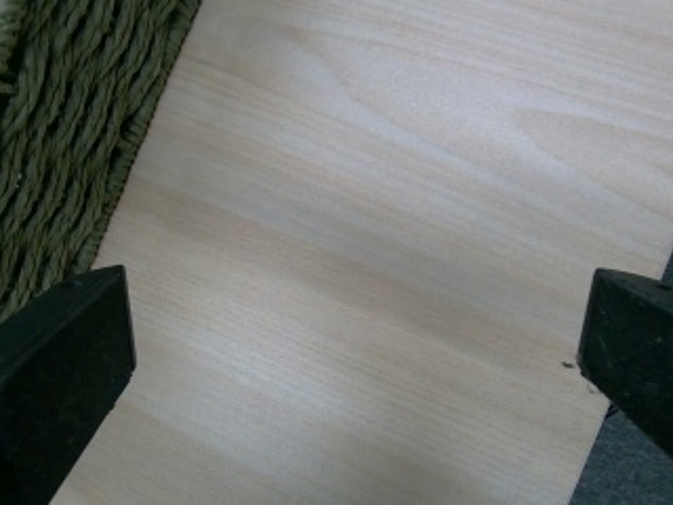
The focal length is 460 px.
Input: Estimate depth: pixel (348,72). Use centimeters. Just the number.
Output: 16.3
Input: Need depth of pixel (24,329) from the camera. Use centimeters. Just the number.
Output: 6.3
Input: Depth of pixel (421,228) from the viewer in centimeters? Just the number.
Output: 15.7
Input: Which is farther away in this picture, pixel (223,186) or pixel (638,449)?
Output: pixel (638,449)
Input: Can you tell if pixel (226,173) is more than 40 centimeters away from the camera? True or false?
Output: false
